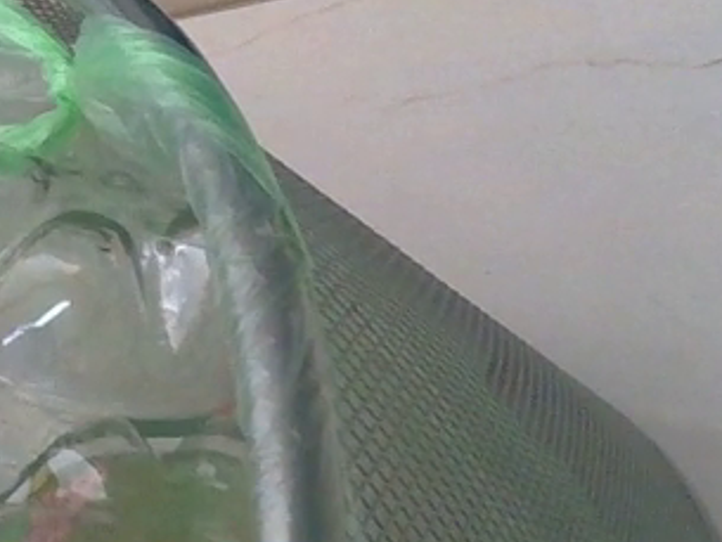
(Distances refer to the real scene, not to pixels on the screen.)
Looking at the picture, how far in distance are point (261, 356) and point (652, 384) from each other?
0.966 feet

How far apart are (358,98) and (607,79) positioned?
5.04 inches

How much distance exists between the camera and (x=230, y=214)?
101mm

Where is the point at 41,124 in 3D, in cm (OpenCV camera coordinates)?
(-5.4, -2.5, 15.5)

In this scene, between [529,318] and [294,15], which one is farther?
[294,15]

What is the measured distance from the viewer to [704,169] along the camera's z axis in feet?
1.235

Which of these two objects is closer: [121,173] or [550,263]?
[121,173]

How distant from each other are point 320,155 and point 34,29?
0.337m

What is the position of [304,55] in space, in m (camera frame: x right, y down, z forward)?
(-0.032, -0.116, 0.519)

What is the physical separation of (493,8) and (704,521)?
0.251 metres

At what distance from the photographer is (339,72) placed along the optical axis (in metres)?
0.500

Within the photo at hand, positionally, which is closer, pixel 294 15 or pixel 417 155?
pixel 417 155

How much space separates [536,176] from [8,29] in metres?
0.290

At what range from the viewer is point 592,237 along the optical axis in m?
0.393

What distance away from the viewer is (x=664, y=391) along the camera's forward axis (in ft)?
1.171

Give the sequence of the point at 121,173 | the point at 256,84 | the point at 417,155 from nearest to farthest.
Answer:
the point at 121,173 → the point at 417,155 → the point at 256,84

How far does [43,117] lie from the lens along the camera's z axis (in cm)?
15.7

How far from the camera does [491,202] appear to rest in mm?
424

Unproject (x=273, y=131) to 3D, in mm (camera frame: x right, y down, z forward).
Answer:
(-49, -75, 515)

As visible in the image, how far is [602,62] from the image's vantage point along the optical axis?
0.416m

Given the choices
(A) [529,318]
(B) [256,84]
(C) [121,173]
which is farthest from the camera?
(B) [256,84]

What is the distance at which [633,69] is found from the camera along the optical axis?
407mm

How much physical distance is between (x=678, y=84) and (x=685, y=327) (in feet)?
0.330
